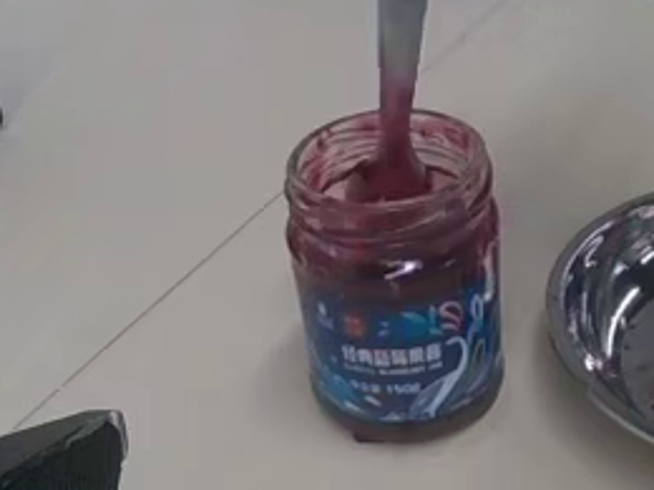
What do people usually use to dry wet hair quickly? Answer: A hair dryer.
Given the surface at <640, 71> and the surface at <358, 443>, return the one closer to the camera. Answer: surface at <358, 443>
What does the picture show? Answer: An open glass jar with a blue label and dark reddish-purple contents stands on a pale surface with a utensil dipped in it, beside a shiny metal dish.
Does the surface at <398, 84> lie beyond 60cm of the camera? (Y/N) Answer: N
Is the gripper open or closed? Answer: It looks open.
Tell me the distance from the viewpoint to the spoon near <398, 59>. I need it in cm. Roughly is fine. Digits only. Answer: 25
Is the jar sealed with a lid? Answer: No, it's open.
